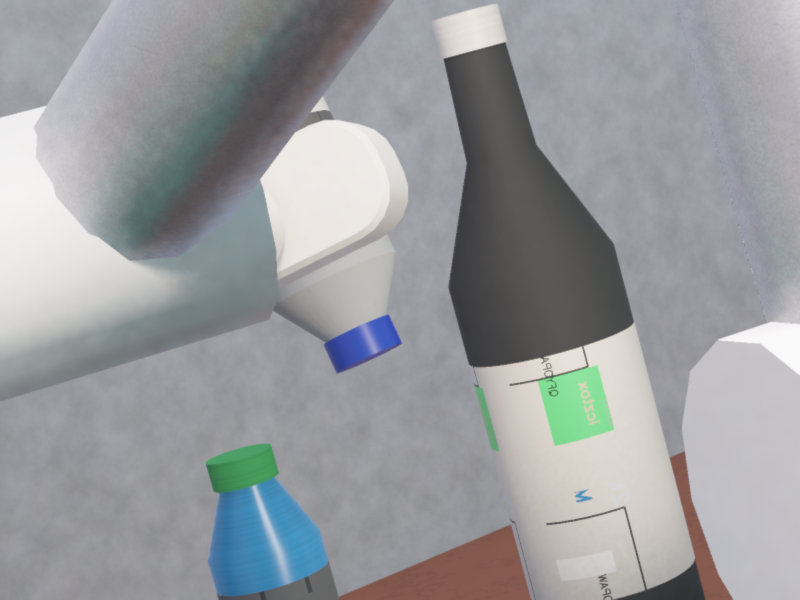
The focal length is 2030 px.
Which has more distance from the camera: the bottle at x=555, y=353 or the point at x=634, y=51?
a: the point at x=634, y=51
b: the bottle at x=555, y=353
a
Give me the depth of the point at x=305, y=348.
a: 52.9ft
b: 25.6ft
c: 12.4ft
c
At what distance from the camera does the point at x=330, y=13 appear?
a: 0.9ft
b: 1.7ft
b
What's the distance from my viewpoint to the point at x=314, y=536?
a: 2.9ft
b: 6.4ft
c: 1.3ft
a
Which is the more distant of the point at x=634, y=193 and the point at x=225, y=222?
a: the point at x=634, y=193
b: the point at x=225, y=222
a
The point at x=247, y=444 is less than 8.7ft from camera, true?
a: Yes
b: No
b
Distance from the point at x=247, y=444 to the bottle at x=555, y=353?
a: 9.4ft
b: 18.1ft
a
